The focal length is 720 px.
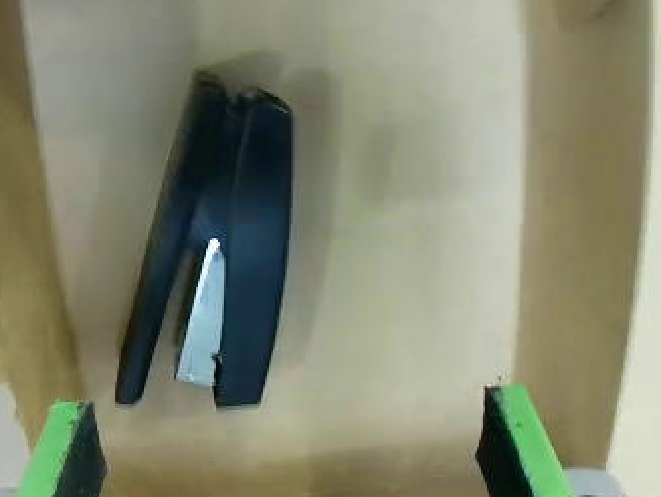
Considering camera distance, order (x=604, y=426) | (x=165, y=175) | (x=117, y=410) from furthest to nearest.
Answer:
(x=117, y=410) → (x=165, y=175) → (x=604, y=426)

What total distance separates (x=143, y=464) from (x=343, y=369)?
0.310ft

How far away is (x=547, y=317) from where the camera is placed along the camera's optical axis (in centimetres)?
26.8

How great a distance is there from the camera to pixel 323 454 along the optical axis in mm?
300

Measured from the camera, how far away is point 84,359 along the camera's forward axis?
270mm

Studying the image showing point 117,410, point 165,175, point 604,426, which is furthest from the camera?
point 117,410

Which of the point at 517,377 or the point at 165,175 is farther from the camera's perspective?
the point at 517,377

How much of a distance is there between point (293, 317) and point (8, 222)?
4.70 inches

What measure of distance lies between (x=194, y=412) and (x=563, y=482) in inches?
7.96

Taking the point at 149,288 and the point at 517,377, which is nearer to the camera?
the point at 149,288

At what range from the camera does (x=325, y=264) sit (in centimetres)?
27.2

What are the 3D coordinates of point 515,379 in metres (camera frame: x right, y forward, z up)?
(0.081, 0.301, -0.057)

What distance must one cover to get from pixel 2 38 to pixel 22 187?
0.049m

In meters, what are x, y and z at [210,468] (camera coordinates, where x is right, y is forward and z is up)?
(-0.050, 0.295, -0.095)

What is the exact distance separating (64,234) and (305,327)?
100 mm

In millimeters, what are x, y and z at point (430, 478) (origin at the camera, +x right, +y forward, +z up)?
(46, 312, -104)

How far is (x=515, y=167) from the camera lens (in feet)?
0.889

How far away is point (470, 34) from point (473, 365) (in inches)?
5.32

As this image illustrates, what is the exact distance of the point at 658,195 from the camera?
0.618ft

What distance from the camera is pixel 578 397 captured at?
244 mm

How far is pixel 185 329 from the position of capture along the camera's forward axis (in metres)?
0.252

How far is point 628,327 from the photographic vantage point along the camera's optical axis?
207 millimetres
